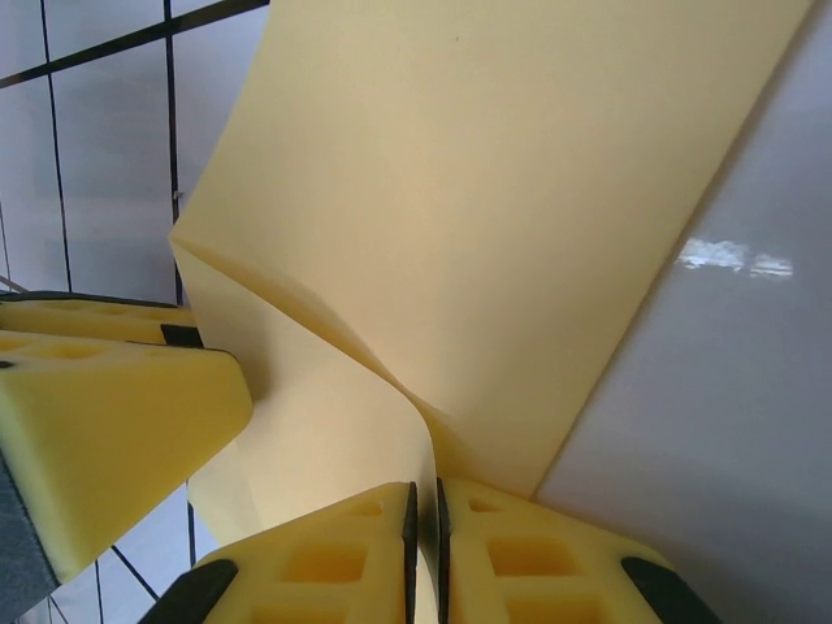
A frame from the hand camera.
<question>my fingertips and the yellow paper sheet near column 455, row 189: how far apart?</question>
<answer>about 2 inches</answer>
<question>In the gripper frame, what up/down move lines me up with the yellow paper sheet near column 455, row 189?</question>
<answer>up 2 inches</answer>
